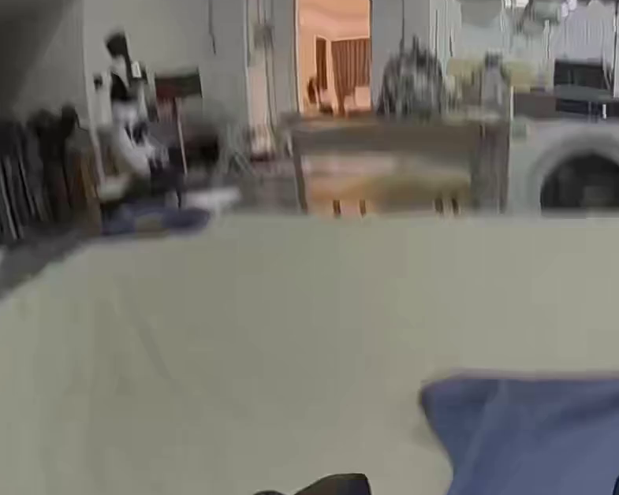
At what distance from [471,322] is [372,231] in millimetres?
418

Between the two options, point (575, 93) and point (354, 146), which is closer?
point (575, 93)

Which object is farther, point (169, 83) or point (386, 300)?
point (169, 83)

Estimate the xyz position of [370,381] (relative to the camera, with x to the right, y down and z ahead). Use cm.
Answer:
(6.0, 14.3, 46.4)

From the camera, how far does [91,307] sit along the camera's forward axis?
735 mm

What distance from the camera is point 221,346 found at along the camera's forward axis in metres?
0.575

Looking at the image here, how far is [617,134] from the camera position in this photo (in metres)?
1.220

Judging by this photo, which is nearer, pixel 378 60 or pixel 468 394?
pixel 468 394

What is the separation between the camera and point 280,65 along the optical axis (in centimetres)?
657.4

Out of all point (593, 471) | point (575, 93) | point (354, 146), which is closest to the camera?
point (593, 471)

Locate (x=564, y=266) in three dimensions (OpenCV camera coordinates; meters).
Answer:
(0.415, 0.029, 0.655)

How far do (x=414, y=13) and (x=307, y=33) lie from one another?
5.451 ft

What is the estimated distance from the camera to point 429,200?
5.552 feet

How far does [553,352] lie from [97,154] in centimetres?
524.5

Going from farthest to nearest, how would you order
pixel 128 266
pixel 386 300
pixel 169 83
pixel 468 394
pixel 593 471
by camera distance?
pixel 169 83 > pixel 128 266 > pixel 386 300 > pixel 468 394 > pixel 593 471

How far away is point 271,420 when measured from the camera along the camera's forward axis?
16.94 inches

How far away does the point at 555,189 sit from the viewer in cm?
138.7

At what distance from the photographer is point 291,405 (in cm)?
44.6

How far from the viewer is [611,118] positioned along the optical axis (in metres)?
1.211

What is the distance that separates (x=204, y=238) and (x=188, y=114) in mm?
5016

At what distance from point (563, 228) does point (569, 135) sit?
2.133 ft

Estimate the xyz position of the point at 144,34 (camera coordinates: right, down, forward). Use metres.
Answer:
(-2.255, -2.581, 5.222)

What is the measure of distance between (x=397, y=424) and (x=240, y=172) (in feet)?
16.951
